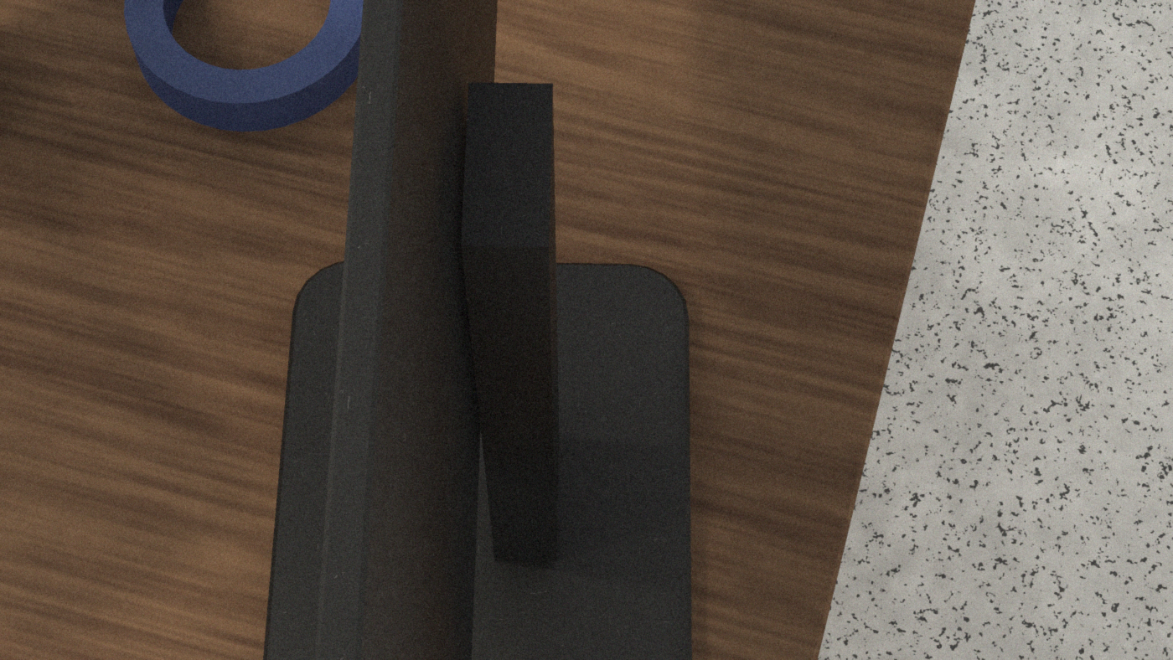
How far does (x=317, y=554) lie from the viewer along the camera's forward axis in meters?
0.82

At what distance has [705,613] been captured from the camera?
825 mm

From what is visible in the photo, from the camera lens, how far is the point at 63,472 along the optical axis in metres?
0.85

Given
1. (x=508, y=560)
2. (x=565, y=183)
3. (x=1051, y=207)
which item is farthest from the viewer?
(x=1051, y=207)

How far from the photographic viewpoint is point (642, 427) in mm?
849

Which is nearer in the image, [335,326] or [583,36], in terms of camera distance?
[335,326]

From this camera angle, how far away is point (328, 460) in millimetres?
842

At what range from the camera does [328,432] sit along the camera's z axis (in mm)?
848

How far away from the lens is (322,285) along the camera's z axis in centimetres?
87.7

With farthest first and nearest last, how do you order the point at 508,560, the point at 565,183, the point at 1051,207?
the point at 1051,207 > the point at 565,183 > the point at 508,560

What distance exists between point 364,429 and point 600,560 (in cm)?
46.4

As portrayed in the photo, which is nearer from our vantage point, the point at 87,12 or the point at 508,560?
the point at 508,560

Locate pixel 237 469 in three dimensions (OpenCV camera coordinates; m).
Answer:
(-0.146, 0.058, 0.851)

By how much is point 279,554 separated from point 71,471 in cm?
10.0

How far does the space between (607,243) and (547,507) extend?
169mm

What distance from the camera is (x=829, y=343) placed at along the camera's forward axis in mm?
878

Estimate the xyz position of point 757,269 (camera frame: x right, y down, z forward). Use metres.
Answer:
(0.075, -0.027, 0.893)

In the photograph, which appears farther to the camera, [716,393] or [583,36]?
[583,36]

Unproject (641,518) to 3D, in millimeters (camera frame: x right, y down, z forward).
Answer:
(22, 77, 832)

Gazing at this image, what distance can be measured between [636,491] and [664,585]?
1.64 inches

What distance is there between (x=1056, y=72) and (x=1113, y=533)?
43.6 cm

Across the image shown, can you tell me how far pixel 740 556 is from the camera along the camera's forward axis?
0.83 meters

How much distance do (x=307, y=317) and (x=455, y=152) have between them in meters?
0.31
